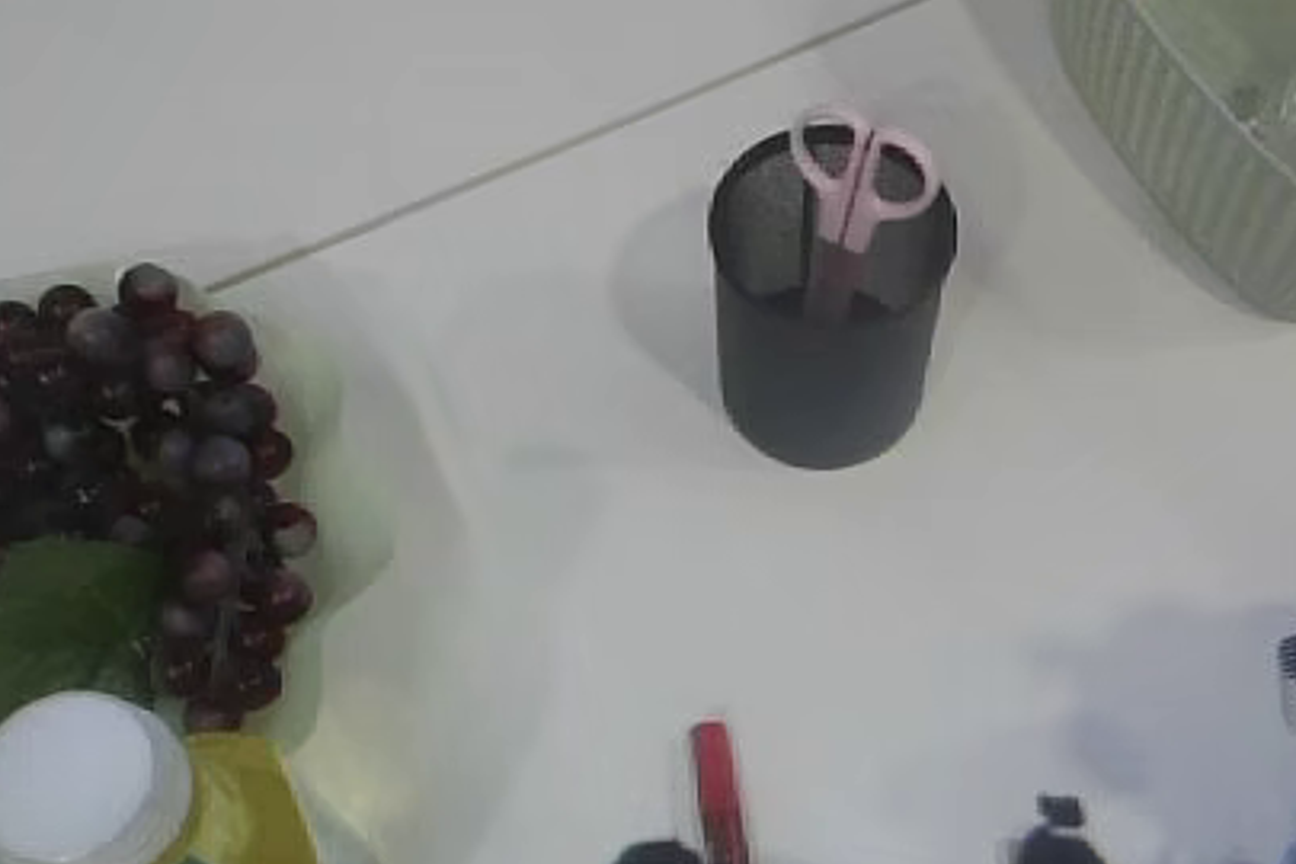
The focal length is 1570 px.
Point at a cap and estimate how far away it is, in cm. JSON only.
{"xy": [84, 785], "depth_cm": 33.5}
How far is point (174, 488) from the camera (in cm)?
52.6
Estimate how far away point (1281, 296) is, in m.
0.62
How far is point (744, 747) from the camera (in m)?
0.56
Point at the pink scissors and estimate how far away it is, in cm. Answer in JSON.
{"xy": [852, 209], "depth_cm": 54.9}
